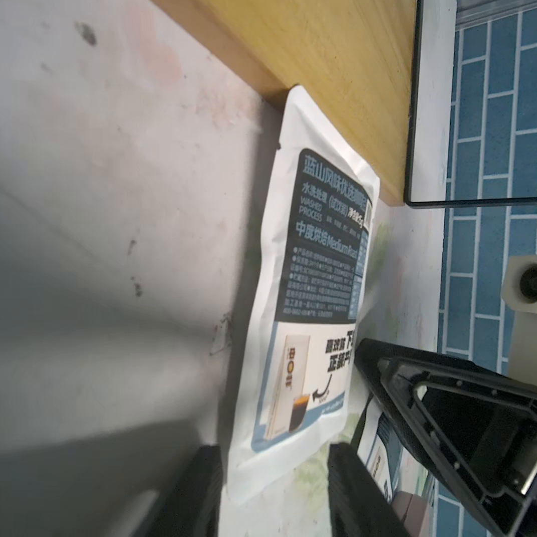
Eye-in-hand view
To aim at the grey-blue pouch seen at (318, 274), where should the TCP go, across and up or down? 0.016 meters to the right, 0.026 meters up
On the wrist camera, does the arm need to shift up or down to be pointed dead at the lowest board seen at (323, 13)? Up
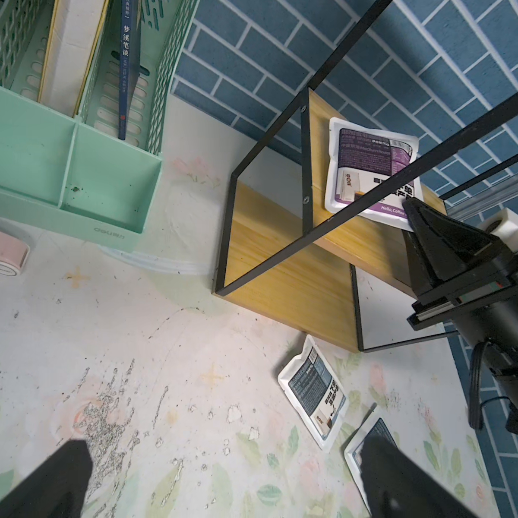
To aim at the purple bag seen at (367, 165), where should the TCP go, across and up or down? 0.148 meters to the right, 0.049 meters up
